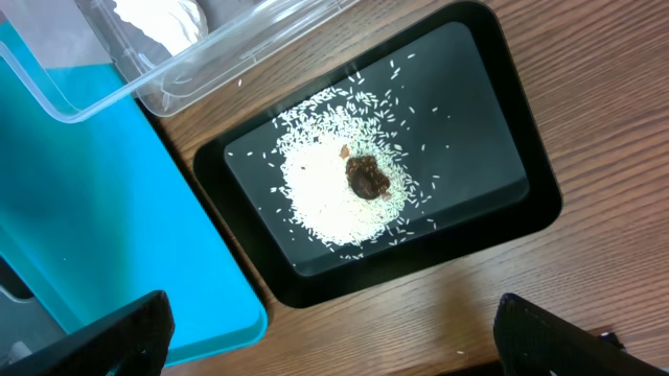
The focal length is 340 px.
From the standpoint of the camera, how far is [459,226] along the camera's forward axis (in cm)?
32.0

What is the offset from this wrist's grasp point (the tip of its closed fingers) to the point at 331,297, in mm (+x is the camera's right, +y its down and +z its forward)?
(1, 78, 252)

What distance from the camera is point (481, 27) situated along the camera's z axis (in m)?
0.254

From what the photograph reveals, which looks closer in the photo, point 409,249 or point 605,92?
point 605,92

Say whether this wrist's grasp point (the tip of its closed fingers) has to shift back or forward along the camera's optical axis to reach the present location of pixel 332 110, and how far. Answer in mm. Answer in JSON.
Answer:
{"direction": "forward", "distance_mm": 207}

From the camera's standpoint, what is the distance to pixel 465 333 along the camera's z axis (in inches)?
14.41

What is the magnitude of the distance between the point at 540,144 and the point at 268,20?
24.2cm

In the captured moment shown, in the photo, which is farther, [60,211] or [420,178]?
[60,211]

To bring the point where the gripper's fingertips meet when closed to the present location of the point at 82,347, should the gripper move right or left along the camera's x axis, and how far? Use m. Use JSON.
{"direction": "left", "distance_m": 0.047}

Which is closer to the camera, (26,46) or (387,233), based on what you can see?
(26,46)

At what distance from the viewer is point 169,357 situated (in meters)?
0.453

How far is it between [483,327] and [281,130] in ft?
0.963

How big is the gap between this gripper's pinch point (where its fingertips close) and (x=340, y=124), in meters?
0.229

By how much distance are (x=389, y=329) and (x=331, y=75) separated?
0.281 m

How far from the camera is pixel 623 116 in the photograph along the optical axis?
0.265 metres

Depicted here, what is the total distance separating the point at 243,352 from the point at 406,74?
1.279 feet

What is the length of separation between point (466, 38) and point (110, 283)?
489 mm

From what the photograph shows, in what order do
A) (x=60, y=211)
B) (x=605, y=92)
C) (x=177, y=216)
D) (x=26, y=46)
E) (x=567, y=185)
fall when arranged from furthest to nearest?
(x=60, y=211) > (x=177, y=216) > (x=567, y=185) > (x=605, y=92) > (x=26, y=46)

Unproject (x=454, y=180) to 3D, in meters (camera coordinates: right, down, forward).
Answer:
(0.111, -0.006, 0.306)

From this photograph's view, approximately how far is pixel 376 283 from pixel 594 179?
0.212 meters

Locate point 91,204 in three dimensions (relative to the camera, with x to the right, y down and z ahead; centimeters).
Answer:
(-28.0, 2.0, 39.2)

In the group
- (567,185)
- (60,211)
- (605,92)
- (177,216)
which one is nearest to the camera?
(605,92)

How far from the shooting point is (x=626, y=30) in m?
0.246

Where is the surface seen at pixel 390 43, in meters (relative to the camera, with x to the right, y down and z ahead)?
(0.048, -0.117, 0.275)

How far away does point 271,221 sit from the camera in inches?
14.05

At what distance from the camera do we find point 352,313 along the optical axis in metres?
0.385

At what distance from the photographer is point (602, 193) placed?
0.947 ft
